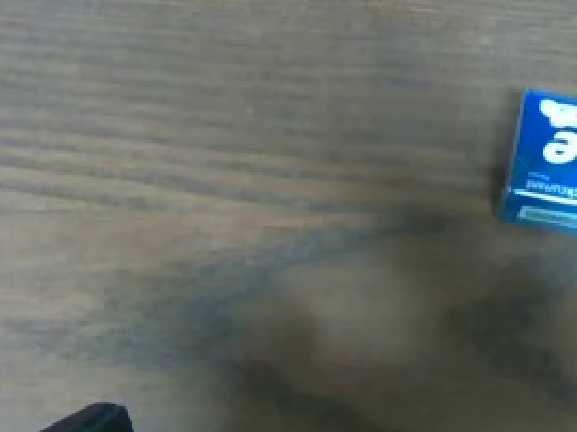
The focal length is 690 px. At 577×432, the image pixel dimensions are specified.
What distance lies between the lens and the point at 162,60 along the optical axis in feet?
0.795

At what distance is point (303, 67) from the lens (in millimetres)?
235

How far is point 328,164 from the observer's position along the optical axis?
22.0 cm

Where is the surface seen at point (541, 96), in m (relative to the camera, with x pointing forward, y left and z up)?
(0.194, -0.075, 0.036)

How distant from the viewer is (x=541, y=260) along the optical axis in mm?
199

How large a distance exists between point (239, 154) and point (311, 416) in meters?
0.083

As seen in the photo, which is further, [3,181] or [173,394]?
[3,181]

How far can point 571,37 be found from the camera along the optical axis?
22.6cm

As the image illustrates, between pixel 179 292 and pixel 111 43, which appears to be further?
pixel 111 43

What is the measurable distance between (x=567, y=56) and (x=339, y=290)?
113 millimetres

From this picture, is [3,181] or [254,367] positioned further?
[3,181]

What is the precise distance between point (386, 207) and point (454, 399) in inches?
2.39

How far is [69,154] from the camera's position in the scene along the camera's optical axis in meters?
0.233

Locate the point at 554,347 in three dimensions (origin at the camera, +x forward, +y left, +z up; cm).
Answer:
(18.8, -7.6, -3.8)

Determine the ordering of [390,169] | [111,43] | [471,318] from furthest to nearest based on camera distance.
[111,43] → [390,169] → [471,318]

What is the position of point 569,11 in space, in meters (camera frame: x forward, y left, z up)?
(0.231, -0.099, 0.073)

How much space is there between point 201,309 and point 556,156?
111 millimetres

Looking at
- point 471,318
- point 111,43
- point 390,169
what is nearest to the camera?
point 471,318

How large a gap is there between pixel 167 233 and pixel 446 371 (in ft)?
0.301

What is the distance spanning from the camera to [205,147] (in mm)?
228

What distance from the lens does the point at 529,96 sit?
19.5 cm

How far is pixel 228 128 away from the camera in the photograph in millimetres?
229

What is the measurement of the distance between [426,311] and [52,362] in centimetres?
10.4
